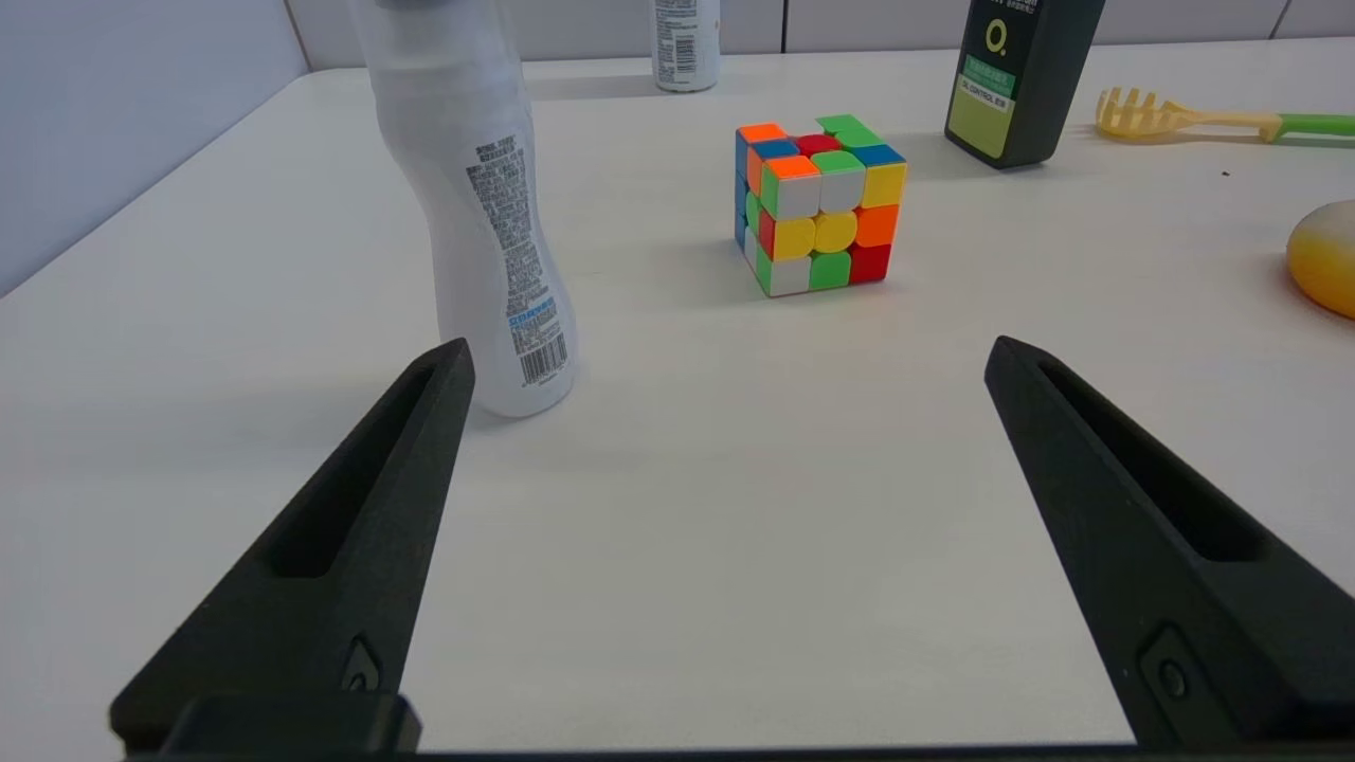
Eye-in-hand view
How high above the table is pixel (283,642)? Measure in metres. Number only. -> 0.112
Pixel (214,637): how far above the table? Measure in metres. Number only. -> 0.112
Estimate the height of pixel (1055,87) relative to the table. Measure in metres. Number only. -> 0.046
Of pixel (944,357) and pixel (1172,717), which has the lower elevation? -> pixel (944,357)
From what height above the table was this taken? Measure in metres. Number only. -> 0.172
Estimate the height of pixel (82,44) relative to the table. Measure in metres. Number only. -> 0.079
